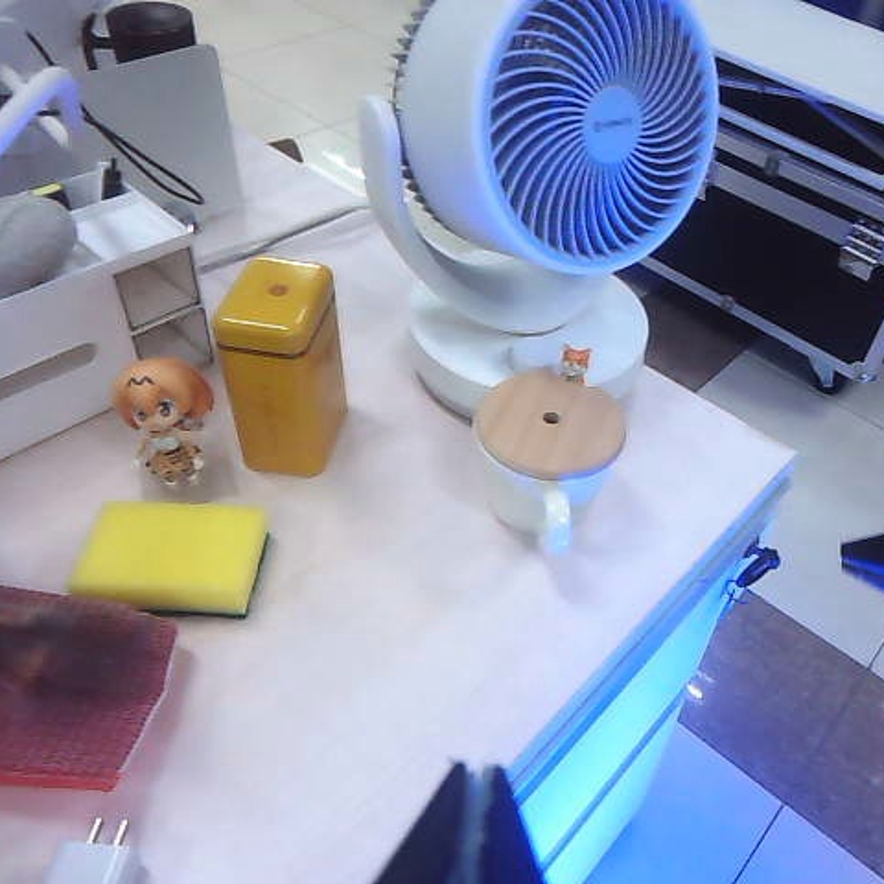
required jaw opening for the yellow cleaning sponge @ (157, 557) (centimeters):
7.1
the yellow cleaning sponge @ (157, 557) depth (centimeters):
51.9
